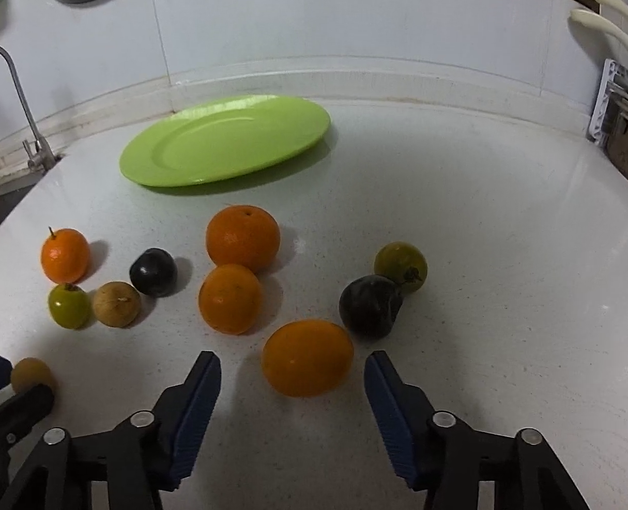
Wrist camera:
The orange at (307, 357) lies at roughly 115 millimetres from the camera.
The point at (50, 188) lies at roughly 293 millimetres from the camera.
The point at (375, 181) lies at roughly 248 millimetres from the camera.
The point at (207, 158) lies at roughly 280 millimetres from the camera.
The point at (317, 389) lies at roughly 117 millimetres from the camera.
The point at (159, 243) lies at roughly 204 millimetres from the camera.
